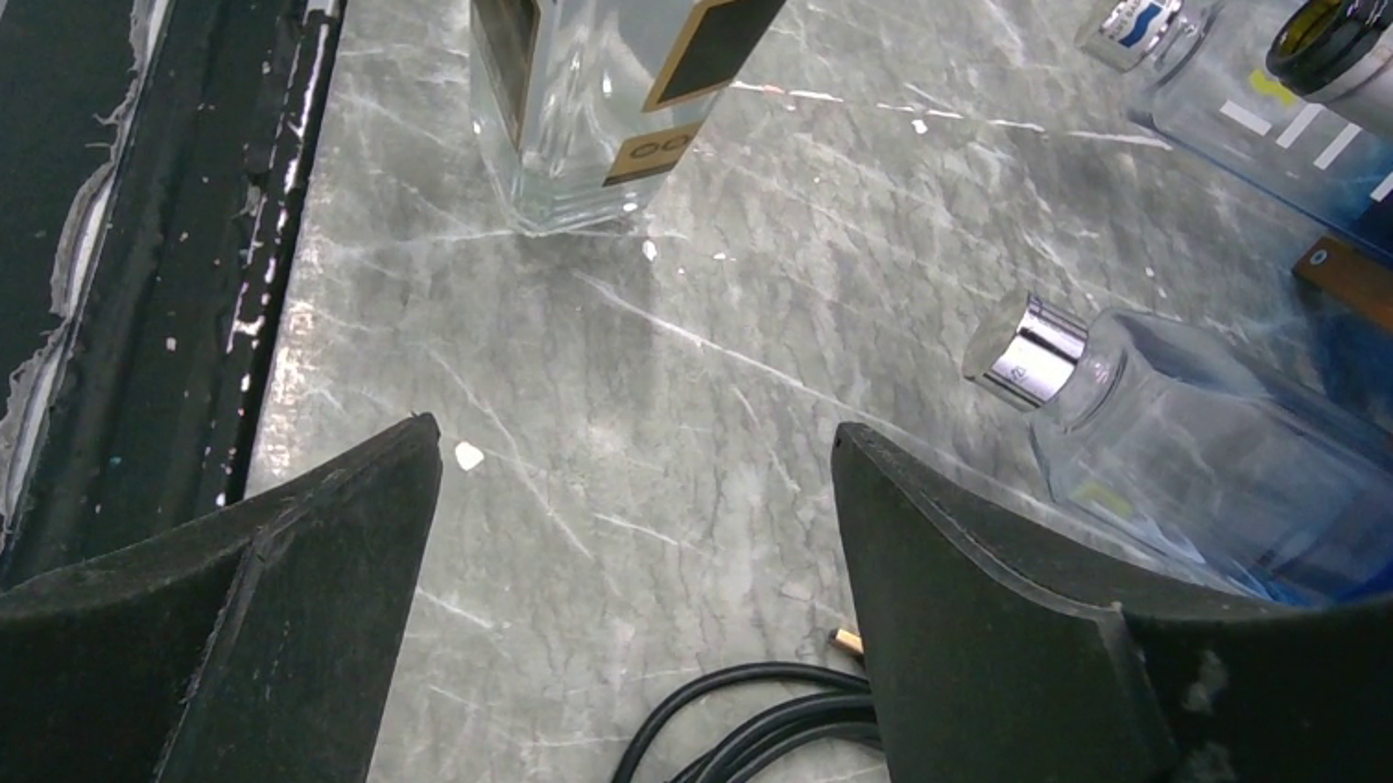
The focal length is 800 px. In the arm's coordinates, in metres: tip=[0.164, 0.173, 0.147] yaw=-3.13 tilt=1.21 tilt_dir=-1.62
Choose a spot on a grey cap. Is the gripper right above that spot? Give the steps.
Grey cap: at (1030, 338)
Going straight down, the gripper lands at: (582, 528)
Offset right in the image ~ 0.127 m
Offset up in the image ~ 0.049 m
Image right, in the arm's axes = (cos(yaw), sin(yaw)) = (cos(-3.13), sin(-3.13)) = (-1.000, -0.012)
Image up, in the arm's axes = (-sin(yaw), cos(yaw)) = (0.012, -1.000)
Move = offset right * image right + offset up * image up = 0.127 * (-1.000, -0.012) + 0.049 * (0.012, -1.000) = (-0.126, -0.051) m
Target = tip + move = (0.164, 0.173) + (-0.126, -0.051) = (0.038, 0.122) m
Distance to move = sqrt((-0.126)**2 + (-0.051)**2) = 0.136 m
Lined up (within 0.02 m)? 0.136 >= 0.02, so no
